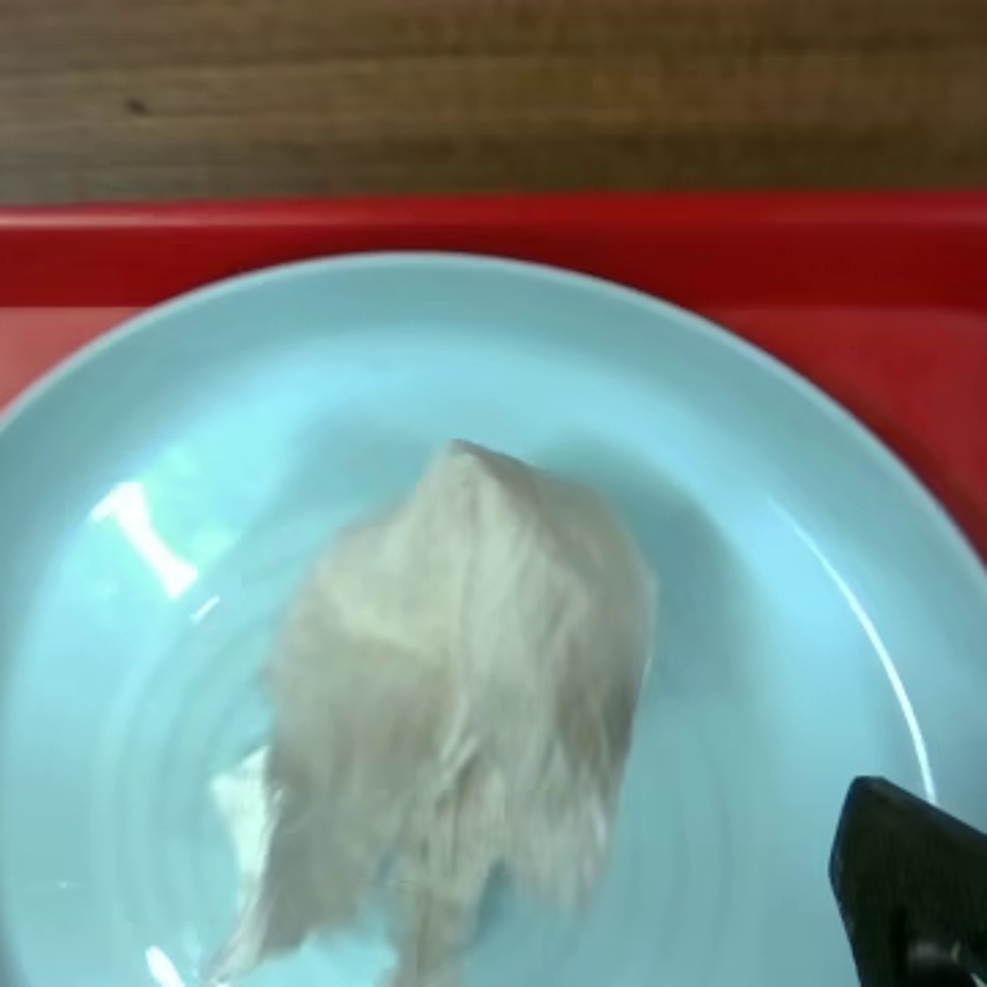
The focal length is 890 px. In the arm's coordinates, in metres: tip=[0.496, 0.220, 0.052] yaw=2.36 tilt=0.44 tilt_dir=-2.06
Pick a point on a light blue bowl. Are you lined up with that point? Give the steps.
Light blue bowl: pixel (122, 530)
Spot straight below the gripper: (429, 757)
Offset right in the picture: about -0.055 m
Offset up in the picture: about 0.027 m
Picture right, in the arm's axes = (cos(yaw), sin(yaw)) = (cos(2.36), sin(2.36)) = (-0.710, 0.704)
Picture up, in the arm's axes = (-sin(yaw), cos(yaw)) = (-0.704, -0.710)
Move = offset right * picture right + offset up * picture up = -0.055 * (-0.710, 0.704) + 0.027 * (-0.704, -0.710) = (0.020, -0.058) m
Target = tip + move = (0.496, 0.220) + (0.020, -0.058) = (0.516, 0.162) m
Length of the move = sqrt(0.020^2 + (-0.058)^2) = 0.061 m
Lined up (within 0.02 m)? 0.061 >= 0.02, so no
